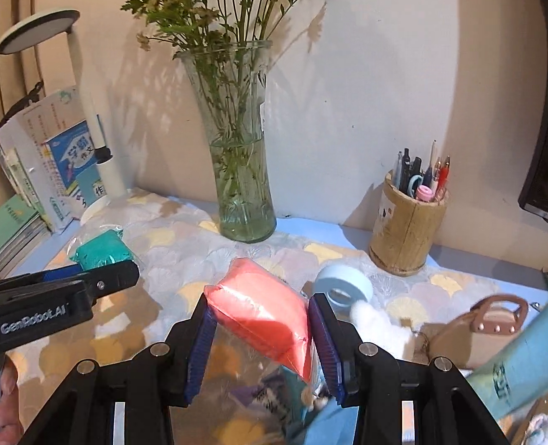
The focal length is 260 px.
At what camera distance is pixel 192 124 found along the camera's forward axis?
1.336ft

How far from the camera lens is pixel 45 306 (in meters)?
0.070

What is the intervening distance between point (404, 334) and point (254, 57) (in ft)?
1.117

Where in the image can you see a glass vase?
(243,172)

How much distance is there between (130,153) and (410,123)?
0.537 meters

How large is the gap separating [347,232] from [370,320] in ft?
0.659

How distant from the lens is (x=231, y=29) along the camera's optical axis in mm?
222

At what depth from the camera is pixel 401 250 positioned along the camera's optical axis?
29.8 cm

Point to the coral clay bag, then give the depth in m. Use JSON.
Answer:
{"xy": [262, 309], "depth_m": 0.110}

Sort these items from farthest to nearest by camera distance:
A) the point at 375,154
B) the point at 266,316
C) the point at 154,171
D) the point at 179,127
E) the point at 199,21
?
1. the point at 154,171
2. the point at 179,127
3. the point at 375,154
4. the point at 199,21
5. the point at 266,316

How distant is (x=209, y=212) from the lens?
462 mm

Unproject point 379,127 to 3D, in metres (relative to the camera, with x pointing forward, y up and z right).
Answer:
(0.305, 0.126, 0.141)

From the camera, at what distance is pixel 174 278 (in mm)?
332

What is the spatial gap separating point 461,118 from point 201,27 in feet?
1.091

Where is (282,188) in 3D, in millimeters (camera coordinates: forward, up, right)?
(418, 56, 14)

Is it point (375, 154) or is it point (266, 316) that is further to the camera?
point (375, 154)

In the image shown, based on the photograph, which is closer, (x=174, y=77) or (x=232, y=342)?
(x=232, y=342)

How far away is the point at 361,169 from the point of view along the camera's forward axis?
351mm

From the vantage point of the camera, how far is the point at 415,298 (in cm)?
28.4
